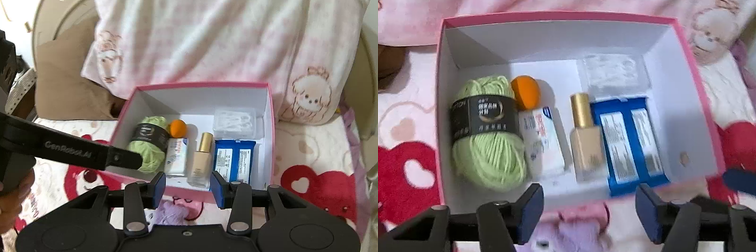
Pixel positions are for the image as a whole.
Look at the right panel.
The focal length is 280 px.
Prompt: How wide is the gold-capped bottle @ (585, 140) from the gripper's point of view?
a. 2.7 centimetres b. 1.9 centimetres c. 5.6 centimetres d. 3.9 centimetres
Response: d

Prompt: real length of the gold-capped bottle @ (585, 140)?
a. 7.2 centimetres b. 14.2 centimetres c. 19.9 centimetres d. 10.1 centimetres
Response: d

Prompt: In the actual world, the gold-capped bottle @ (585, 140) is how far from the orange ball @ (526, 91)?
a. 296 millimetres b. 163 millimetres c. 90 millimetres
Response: c

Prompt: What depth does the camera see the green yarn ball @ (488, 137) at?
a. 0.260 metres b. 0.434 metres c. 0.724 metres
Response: a

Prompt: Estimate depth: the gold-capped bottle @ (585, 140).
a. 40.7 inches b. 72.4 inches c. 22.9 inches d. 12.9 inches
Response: d

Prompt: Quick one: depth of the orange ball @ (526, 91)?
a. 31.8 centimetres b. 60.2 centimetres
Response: a

